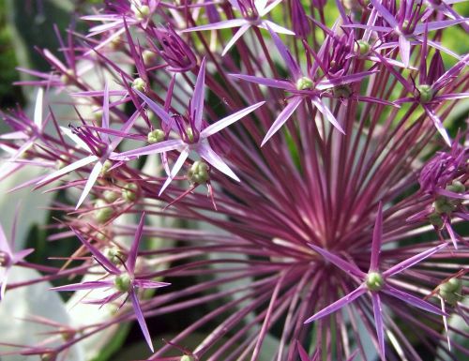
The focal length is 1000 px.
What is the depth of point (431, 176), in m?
0.220
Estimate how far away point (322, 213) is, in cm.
27.3
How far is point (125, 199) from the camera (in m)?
0.244
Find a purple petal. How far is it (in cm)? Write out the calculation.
Pixel: (198, 97)
Opposite edges: (195, 127), (204, 58)
Size in pixels = sqrt((204 - 195)^2 + (127 - 58)^2) = 70 px
True size: about 1.5 cm
Distance = focal length * true size / size in pixels = 1000 * 1.5 / 70 = 21.4 cm
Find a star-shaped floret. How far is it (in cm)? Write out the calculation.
Pixel: (189, 132)
Opposite edges: (113, 158), (263, 102)
Size in pixels = sqrt((263 - 113)^2 + (158 - 102)^2) = 160 px
True size: about 3.4 cm
Distance = focal length * true size / size in pixels = 1000 * 3.4 / 160 = 21.2 cm
